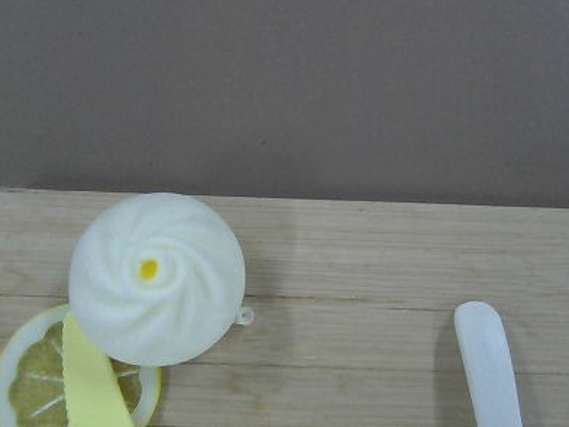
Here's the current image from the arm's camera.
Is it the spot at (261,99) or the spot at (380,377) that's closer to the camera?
the spot at (380,377)
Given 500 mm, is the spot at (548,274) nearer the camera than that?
yes
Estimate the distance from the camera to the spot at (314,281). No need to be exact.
255 mm
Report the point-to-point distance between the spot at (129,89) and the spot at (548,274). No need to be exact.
186 mm
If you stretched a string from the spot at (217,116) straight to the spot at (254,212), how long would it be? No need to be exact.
49 mm
